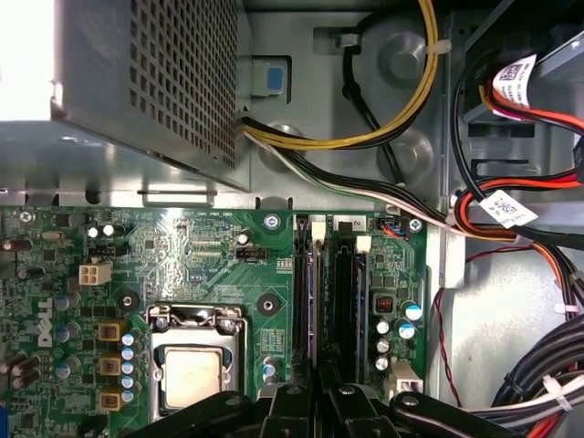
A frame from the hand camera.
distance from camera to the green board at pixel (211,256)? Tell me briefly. The camera is 189mm from the green board at pixel (211,256).
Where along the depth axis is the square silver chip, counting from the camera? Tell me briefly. Its depth is about 184mm.
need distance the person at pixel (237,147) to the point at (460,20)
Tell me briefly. The camera can't see the person from here.
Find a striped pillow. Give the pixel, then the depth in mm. I'd need a view that shows the striped pillow, and this one doesn't.
